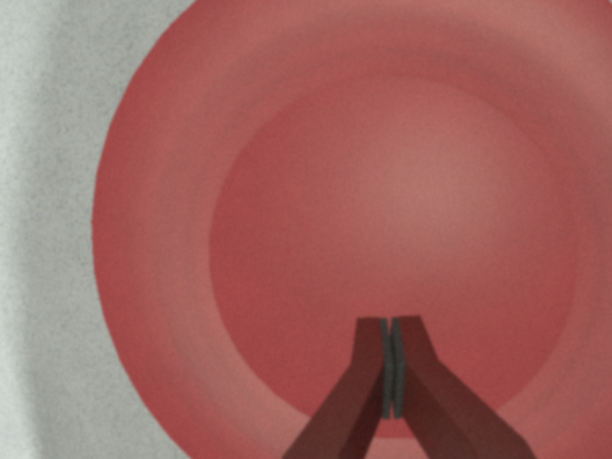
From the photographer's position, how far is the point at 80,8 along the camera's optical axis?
6.99 inches

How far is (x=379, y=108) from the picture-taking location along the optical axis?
0.134 meters

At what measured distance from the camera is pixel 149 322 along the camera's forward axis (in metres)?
0.166

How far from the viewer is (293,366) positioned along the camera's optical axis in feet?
0.518

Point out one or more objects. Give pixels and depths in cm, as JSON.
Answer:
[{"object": "plate", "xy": [405, 202], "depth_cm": 13.6}]

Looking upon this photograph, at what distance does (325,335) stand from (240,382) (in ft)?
0.148

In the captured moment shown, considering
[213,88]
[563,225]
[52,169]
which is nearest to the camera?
[563,225]

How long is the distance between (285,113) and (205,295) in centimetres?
7.9

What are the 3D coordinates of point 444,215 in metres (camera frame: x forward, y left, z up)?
(0.132, -0.046, 0.005)

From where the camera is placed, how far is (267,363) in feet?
0.530

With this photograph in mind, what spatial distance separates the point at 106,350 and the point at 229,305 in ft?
0.299

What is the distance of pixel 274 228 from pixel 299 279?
0.069 feet

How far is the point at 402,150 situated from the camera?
133mm

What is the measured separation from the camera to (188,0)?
156 mm

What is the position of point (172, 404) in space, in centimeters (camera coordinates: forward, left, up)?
(16.6, 6.0, -7.6)

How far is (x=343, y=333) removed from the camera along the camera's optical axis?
149mm

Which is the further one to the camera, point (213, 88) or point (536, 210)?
point (213, 88)
